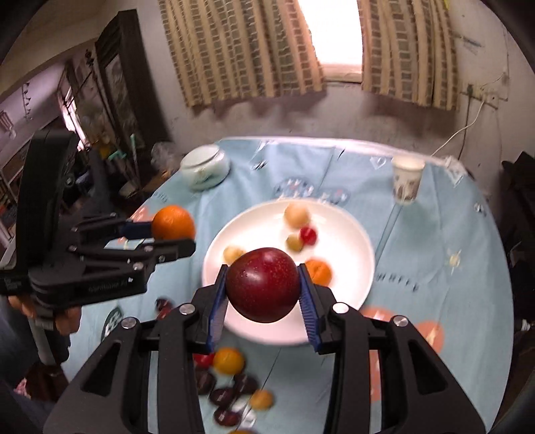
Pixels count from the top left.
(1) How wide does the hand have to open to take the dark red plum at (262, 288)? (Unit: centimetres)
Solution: approximately 3.8cm
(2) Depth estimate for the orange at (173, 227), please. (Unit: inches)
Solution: approximately 6.4in
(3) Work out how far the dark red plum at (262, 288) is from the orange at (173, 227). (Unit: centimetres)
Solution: approximately 10.9cm
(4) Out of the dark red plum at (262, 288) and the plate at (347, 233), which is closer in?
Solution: the dark red plum
